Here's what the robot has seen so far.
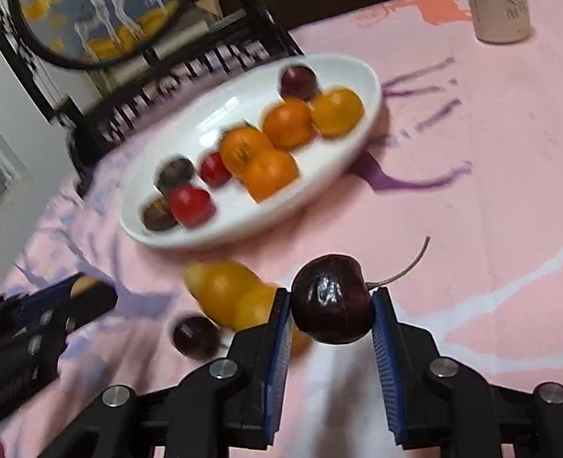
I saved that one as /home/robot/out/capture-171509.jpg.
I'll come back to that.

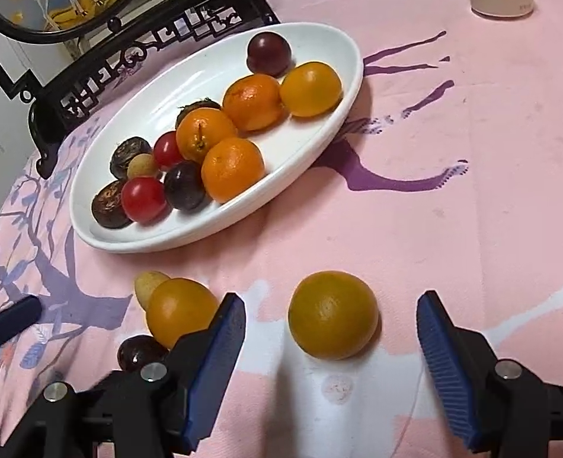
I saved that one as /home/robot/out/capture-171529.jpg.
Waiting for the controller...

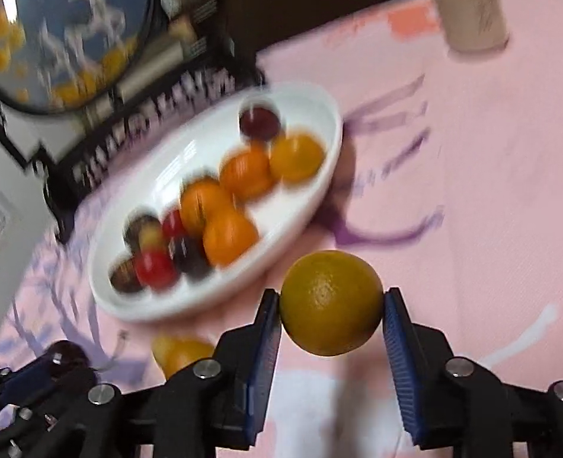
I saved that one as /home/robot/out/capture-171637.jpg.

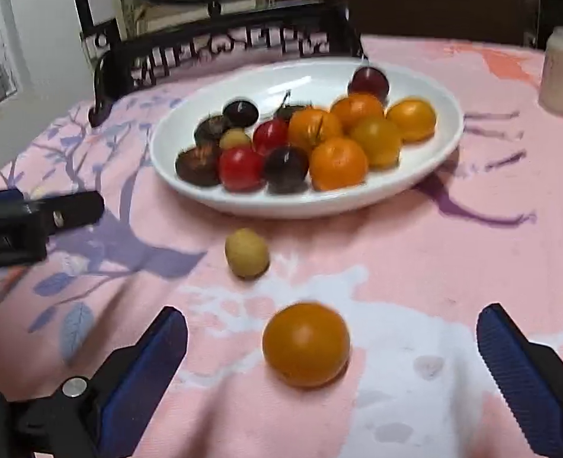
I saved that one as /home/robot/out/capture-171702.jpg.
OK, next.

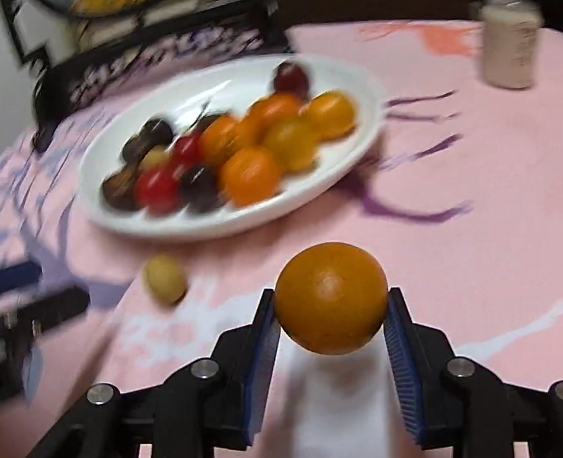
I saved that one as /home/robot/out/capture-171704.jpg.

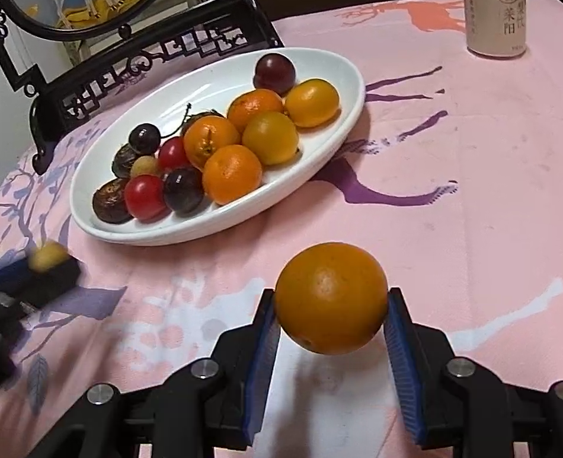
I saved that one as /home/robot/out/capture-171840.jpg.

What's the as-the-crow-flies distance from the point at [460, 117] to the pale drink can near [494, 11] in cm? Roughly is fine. 13 cm
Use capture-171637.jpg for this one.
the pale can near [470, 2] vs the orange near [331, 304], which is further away the pale can
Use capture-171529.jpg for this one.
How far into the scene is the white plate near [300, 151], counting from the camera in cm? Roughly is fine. 18 cm
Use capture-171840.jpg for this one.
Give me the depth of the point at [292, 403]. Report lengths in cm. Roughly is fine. 14 cm
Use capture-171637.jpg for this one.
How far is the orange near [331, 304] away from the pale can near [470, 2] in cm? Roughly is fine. 29 cm
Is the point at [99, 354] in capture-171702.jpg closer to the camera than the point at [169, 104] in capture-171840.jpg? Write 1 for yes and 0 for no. 1
